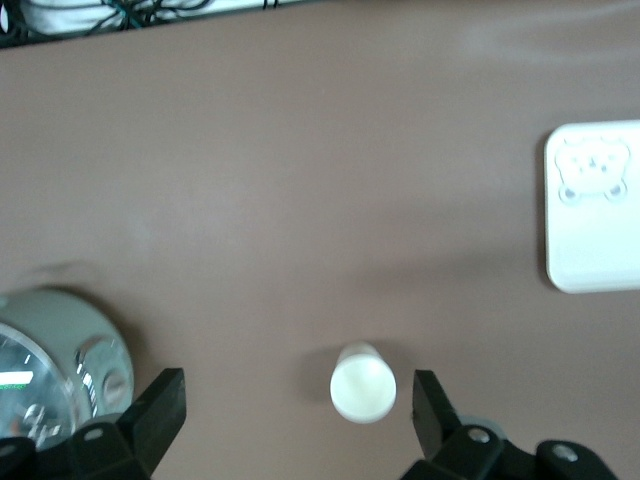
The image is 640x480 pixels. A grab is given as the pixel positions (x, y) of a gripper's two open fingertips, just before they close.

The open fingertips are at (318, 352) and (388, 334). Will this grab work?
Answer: No

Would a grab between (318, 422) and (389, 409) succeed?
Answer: No

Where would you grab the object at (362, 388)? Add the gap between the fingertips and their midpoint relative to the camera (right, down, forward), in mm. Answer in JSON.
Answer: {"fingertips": [[325, 388], [396, 371]], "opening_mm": 90, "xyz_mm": [47, 168, 478]}

